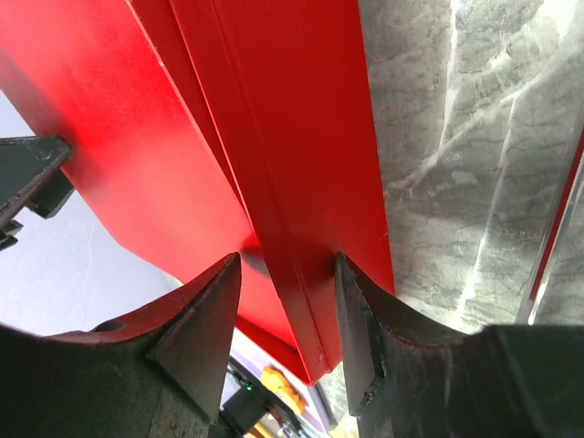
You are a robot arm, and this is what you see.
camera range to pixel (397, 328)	0.074 meters
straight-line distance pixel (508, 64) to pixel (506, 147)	0.025 meters
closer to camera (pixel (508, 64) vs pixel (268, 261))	Pixel (508, 64)
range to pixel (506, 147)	0.109 meters
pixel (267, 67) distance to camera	0.098 meters
